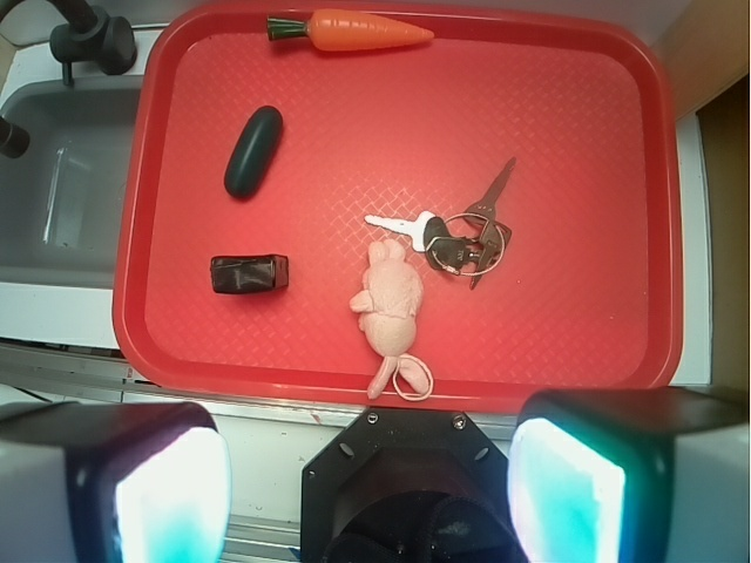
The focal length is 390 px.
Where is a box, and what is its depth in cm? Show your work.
Pixel: (249, 276)
Opposite edges: (249, 256), (249, 294)
Size in pixels = 294 - 256 = 38 px
Actual size: about 2.6 cm
Depth = focal length * actual size / size in pixels = 390 * 2.6 / 38 = 26.7 cm
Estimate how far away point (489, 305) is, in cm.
29.0
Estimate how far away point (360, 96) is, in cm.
30.8
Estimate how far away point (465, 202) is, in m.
0.297
